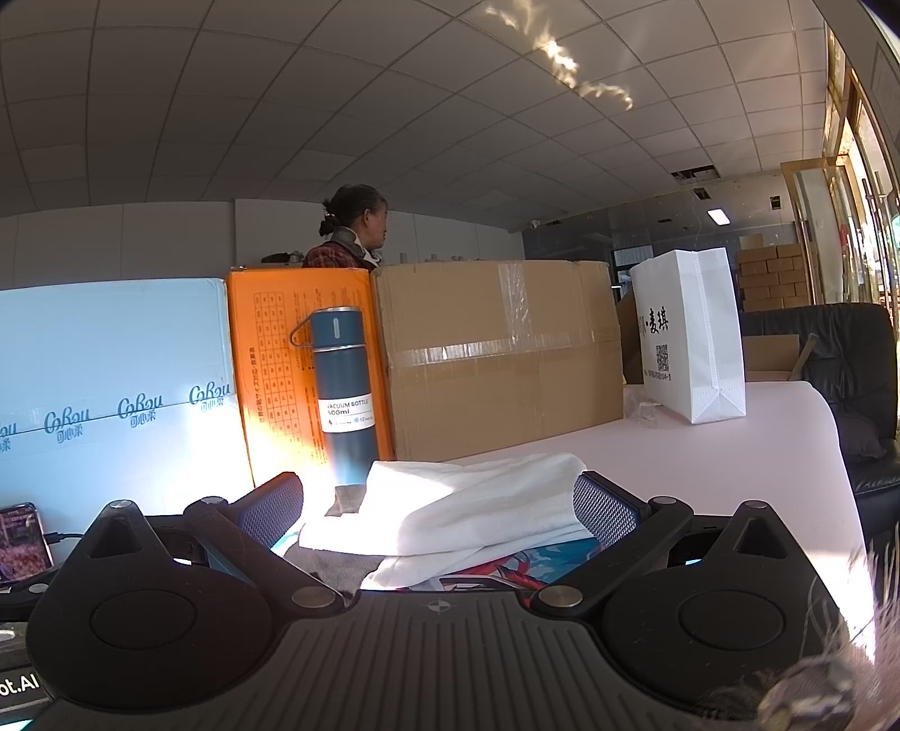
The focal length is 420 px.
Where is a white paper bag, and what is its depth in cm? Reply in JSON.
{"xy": [692, 353], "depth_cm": 52.4}
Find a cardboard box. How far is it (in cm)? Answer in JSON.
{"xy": [501, 353], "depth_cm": 58.9}
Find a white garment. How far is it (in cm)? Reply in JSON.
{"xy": [439, 519], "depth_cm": 28.5}
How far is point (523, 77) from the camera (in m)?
2.239
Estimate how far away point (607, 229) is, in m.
5.404
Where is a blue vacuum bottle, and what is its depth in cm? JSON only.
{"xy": [338, 343], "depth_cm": 45.6}
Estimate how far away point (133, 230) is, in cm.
292.8
